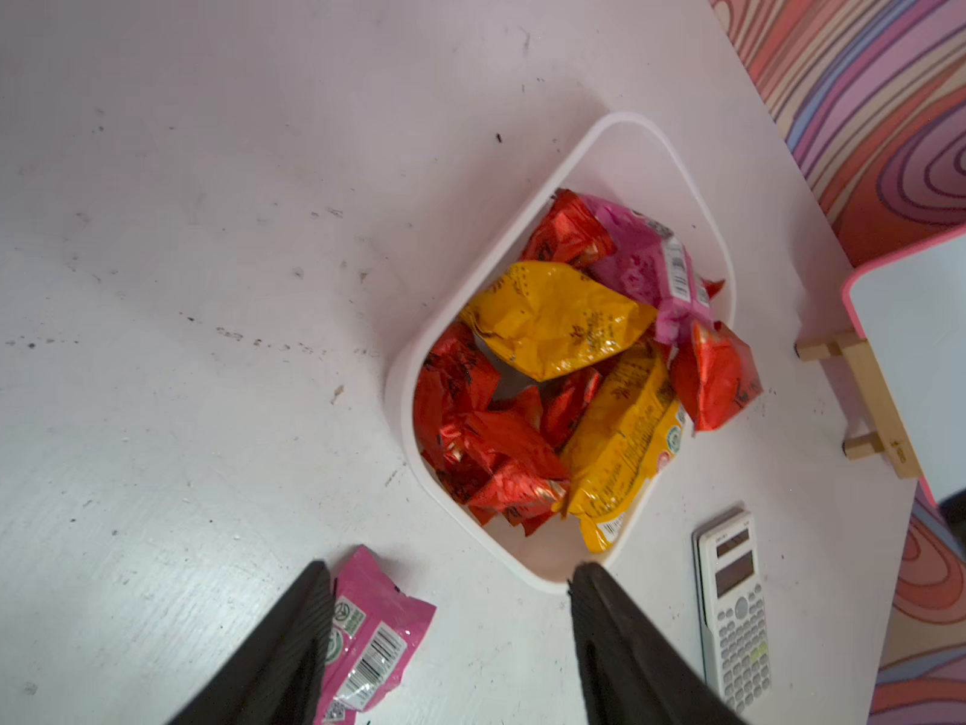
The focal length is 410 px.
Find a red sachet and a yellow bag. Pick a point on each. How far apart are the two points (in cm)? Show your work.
Red sachet: pixel (712, 368), depth ~ 20.8 cm
Yellow bag: pixel (628, 436), depth ~ 21.5 cm
Difference across the image ~ 5.2 cm
Depth difference = 21.5 - 20.8 = 0.7 cm
Distance = sqrt(difference across the image**2 + depth difference**2) = sqrt(5.2**2 + 0.7**2) = 5.2 cm
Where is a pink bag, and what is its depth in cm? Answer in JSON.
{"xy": [383, 620], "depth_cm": 20.1}
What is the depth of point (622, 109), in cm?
32.3
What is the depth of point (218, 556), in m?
0.197
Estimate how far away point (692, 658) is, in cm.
35.6
